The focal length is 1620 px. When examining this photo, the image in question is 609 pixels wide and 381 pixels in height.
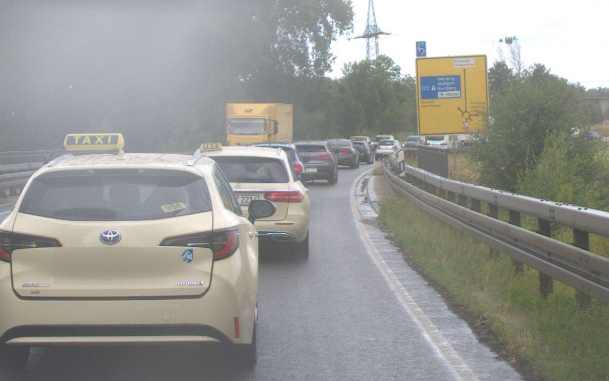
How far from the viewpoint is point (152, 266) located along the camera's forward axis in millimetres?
9696

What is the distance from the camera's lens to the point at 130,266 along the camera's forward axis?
970 cm

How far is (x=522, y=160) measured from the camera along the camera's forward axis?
3245 cm

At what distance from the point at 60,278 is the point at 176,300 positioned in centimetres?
71

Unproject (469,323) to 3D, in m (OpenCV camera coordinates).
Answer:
(1.40, 1.12, 13.77)

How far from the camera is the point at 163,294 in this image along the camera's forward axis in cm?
972

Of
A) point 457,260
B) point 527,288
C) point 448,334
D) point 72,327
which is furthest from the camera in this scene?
point 457,260

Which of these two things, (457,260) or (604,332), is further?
(457,260)

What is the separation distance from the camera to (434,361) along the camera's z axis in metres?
11.6

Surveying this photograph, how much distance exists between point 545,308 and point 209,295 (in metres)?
5.00

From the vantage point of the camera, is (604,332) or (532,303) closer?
(604,332)

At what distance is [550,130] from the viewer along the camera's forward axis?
3309cm

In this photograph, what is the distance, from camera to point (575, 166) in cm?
3050

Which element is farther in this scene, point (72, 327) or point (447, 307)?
point (447, 307)

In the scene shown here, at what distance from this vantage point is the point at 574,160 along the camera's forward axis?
30501 mm

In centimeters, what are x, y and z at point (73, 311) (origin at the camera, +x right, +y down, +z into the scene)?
(-138, 72, 966)

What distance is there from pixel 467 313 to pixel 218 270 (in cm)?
511

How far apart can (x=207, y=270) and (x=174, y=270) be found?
0.67ft

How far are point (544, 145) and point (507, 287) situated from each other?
1677 cm

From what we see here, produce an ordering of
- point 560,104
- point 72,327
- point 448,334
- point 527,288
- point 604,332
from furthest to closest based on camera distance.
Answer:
1. point 560,104
2. point 527,288
3. point 448,334
4. point 604,332
5. point 72,327

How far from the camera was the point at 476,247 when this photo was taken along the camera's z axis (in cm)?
2078

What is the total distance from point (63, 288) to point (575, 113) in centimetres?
2464

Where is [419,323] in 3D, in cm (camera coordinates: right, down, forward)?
(98, 112, 1385)
